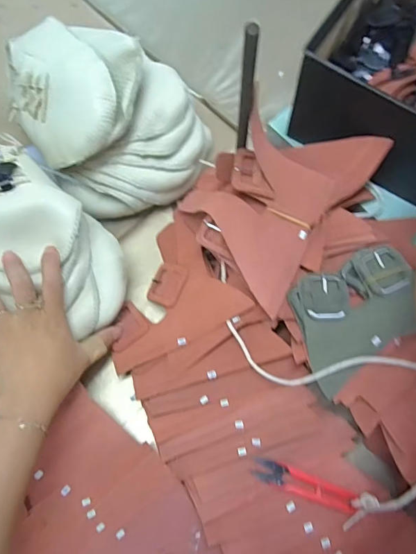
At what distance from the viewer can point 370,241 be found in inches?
17.66

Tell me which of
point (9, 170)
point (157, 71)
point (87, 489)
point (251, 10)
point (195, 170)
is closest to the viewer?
point (87, 489)

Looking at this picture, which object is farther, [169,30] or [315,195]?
[169,30]

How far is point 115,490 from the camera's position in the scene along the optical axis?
394 mm

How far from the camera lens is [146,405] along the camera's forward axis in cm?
42.4

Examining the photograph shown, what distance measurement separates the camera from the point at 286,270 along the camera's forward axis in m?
0.431

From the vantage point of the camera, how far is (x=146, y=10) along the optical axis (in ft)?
2.197

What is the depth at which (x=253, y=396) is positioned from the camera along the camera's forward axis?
16.12 inches

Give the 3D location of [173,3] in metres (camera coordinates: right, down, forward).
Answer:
(-0.048, -0.386, 0.671)

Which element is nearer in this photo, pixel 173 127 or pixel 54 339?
pixel 54 339

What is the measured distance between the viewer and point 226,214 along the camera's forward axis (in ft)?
1.458

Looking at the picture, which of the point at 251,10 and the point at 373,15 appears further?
the point at 251,10

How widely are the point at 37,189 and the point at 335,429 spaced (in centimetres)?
36.9

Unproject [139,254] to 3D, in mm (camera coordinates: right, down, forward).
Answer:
(-80, -24, 518)

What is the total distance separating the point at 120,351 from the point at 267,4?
1.769 feet

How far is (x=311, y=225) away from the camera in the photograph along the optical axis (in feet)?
1.465

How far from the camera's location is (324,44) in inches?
19.10

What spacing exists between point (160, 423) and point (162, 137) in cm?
30.2

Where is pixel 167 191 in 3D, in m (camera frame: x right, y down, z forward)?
(-0.046, -0.093, 0.506)

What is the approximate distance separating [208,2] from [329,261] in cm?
44.5

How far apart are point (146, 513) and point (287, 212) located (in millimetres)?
332

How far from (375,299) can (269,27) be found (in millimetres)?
448

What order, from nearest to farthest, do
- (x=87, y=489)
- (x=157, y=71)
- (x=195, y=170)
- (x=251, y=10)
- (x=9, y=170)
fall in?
(x=87, y=489) → (x=9, y=170) → (x=157, y=71) → (x=195, y=170) → (x=251, y=10)
